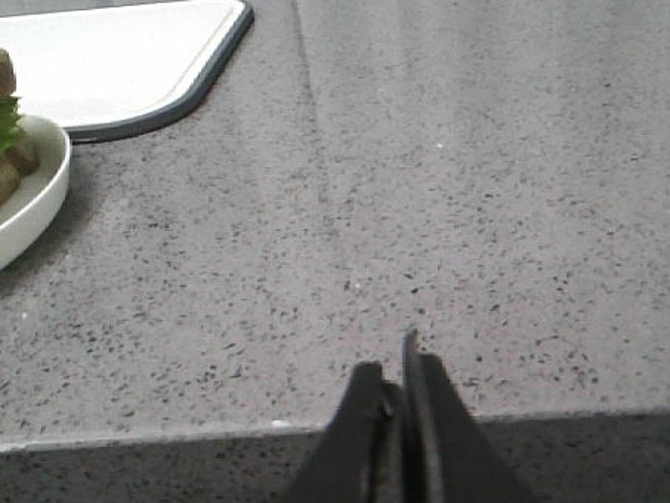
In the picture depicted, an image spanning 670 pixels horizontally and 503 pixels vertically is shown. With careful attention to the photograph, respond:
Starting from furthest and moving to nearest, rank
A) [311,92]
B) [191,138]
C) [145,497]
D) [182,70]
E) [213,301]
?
[182,70], [311,92], [191,138], [213,301], [145,497]

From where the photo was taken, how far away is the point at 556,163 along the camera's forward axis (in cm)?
30.2

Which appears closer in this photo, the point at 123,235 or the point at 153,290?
the point at 153,290

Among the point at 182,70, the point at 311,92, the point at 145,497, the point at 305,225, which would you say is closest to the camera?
the point at 145,497

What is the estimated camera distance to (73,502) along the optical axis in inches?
8.62

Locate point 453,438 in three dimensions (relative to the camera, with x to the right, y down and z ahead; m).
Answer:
(0.014, 0.022, 0.088)

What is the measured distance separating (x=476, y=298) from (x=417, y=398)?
14.1 cm

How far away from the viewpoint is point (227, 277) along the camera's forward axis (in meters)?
0.266

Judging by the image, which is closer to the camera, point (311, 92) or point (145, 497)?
point (145, 497)

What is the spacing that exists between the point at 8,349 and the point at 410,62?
273mm

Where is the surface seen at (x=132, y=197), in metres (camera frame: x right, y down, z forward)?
(-0.089, -0.024, 0.327)

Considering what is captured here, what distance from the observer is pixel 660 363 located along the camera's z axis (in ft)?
0.657

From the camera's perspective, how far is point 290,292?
253 millimetres

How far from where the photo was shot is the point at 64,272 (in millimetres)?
282

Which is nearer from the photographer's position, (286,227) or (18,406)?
(18,406)

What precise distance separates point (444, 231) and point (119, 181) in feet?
0.520

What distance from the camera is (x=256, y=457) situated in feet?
0.678

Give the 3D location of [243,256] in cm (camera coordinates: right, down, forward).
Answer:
(-3.4, 0.2, 27.5)

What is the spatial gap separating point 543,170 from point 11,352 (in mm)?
209

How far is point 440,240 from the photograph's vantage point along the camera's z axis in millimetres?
266

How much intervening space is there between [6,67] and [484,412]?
238mm

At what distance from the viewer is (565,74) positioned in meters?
0.381

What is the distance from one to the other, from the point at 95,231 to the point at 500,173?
16.9 centimetres
